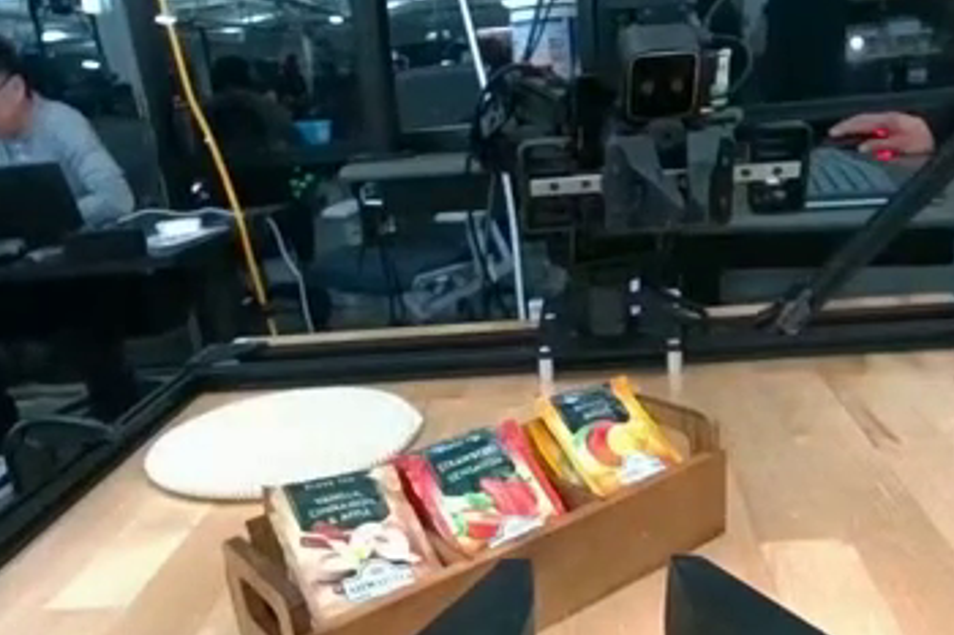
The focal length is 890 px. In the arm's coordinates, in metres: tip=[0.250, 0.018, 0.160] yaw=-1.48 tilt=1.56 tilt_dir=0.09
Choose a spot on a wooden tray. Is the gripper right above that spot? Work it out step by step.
Wooden tray: pixel (655, 521)
Spot straight below the gripper: below the picture
Offset right in the picture ≈ 0.044 m
Offset up in the picture ≈ 0.305 m
Picture right, in the arm's axes = (cos(yaw), sin(yaw)) = (cos(-1.48), sin(-1.48)) = (0.091, -0.996)
Picture up, in the arm's axes = (-sin(yaw), cos(yaw)) = (0.996, 0.091)
Move = offset right × picture right + offset up × picture up = 0.044 × (0.091, -0.996) + 0.305 × (0.996, 0.091) = (0.308, -0.016) m
New position = tip + move = (0.250, 0.018) + (0.308, -0.016) = (0.558, 0.002) m
Length of the move = √(0.308² + (-0.016)²) = 0.308 m
Lined up (within 0.02 m)? 0.308 ≥ 0.02, so no
